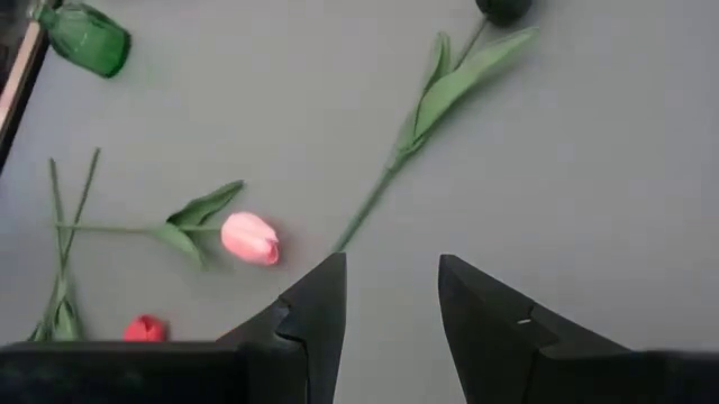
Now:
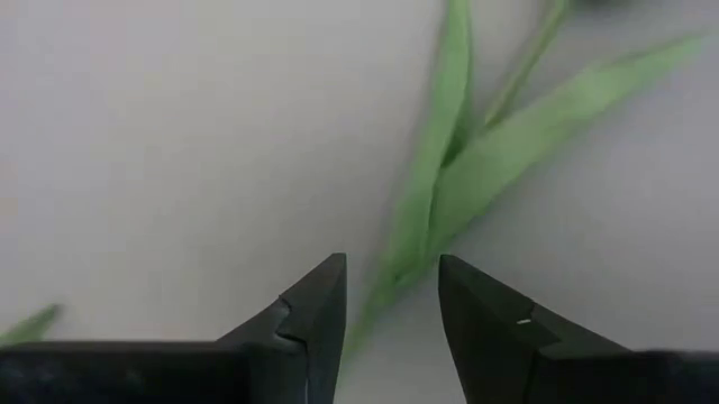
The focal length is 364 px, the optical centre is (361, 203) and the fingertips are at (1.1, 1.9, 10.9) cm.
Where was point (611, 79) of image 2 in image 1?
[495, 51]
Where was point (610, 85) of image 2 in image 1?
[494, 55]
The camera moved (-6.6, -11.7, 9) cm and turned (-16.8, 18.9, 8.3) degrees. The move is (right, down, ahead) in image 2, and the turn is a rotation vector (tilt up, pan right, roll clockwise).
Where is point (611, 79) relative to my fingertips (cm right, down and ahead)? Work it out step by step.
Match in image 1: (495, 51)
Lens distortion: small
Corrected for the turn = (495, 51) rotated by (16.8, -18.9, -8.3) degrees = (348, -94)
Disparity in x = 348 - 611 = -263 px
Pixels from centre = 348 - 361 = -13 px
Depth = (focal length * move right - pixels from centre * move ahead) / disparity = (364 * (-6.6) - (-13) * 9) / (-263) = (-2402.4 - (-117)) / (-263) = -2285.4 / (-263) = 8.7 cm
Right of the camera = (x - centre x) * depth / focal length = (611 - 361) * 8.7 / 364 = 6.0 cm
Down from the camera = (y - centre y) * depth / focal length = (79 - 203) * 8.7 / 364 = -3.0 cm
From the fingertips = (right, down, depth) - fingertips = (6.0, -3.0, 8.7) - (1.1, 1.9, 10.9) = (4.9, -4.9, -2.2) cm
Between the fingers? no
